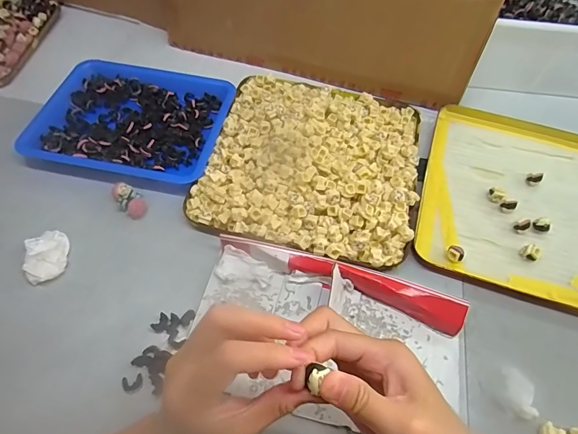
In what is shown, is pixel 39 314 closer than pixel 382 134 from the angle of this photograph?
Yes

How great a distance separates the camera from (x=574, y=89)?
0.515 m

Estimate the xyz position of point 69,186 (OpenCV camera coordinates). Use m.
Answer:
(-0.247, -0.035, 0.424)

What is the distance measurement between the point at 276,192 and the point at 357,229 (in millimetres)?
93

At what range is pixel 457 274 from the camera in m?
0.378

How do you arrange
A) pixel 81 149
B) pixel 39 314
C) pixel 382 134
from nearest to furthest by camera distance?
pixel 39 314 → pixel 81 149 → pixel 382 134

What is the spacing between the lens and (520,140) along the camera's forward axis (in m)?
0.479

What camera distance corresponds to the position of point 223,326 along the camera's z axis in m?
0.205

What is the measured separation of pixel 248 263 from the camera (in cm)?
37.3

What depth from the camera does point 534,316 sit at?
0.356 m

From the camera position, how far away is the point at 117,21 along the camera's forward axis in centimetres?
59.3

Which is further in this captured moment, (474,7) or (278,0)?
(278,0)

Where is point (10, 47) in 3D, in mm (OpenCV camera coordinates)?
(-394, -240, 533)

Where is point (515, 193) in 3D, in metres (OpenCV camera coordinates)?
(0.262, -0.028, 0.436)

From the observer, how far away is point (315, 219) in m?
0.387

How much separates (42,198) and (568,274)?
0.561 m

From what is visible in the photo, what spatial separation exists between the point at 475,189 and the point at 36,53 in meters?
0.631

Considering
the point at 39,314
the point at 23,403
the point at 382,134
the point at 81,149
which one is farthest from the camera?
the point at 382,134

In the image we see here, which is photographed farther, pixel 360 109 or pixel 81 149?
pixel 360 109

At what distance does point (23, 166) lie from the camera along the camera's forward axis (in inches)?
17.15

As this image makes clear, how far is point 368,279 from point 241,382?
155 mm

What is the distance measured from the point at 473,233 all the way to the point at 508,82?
26.5cm

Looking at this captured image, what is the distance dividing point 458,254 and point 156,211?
1.047ft
